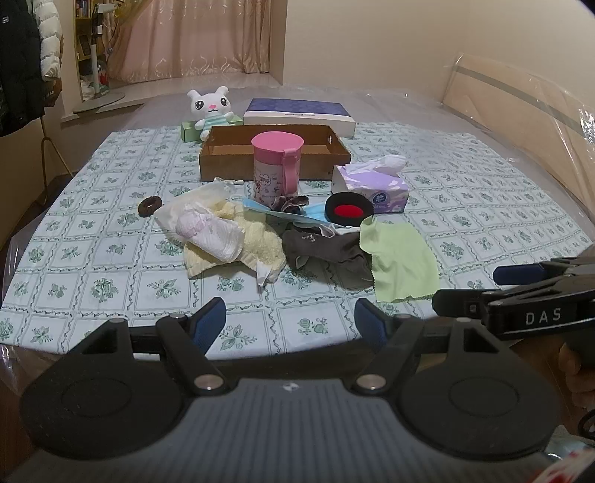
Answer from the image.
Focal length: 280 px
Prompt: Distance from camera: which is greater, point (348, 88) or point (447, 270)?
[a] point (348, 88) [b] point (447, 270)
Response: [a] point (348, 88)

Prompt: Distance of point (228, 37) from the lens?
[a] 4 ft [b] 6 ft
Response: [b] 6 ft

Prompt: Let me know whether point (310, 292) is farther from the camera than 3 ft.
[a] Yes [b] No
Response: [b] No

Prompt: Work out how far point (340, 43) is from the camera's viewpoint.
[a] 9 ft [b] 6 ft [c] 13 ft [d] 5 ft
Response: [d] 5 ft

